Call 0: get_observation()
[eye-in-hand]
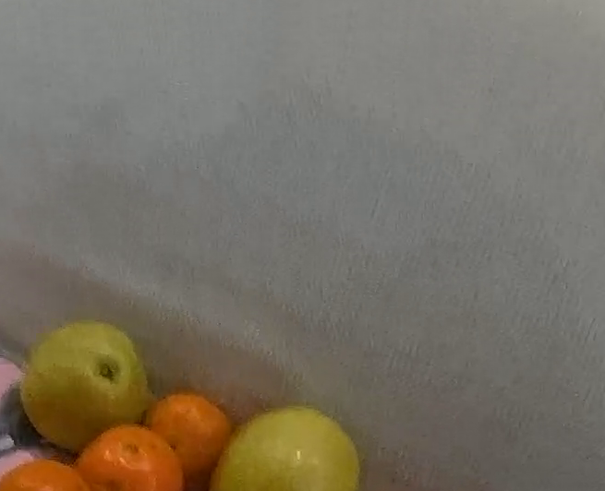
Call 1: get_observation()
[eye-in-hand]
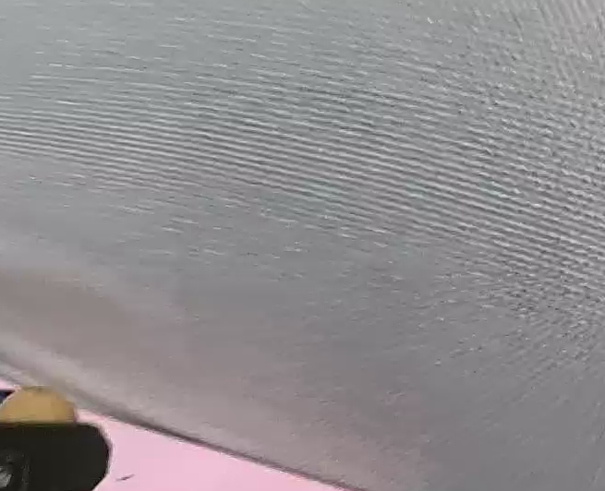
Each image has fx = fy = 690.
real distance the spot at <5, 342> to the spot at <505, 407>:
21 centimetres
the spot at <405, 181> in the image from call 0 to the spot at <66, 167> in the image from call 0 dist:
17 centimetres
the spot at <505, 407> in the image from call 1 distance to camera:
20 centimetres
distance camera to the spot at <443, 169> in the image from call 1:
18 centimetres
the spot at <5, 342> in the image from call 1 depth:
28 centimetres
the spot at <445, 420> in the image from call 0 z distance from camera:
28 centimetres
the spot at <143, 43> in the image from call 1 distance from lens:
20 centimetres
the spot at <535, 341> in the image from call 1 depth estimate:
18 centimetres
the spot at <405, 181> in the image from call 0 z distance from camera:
29 centimetres
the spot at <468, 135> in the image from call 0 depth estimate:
28 centimetres
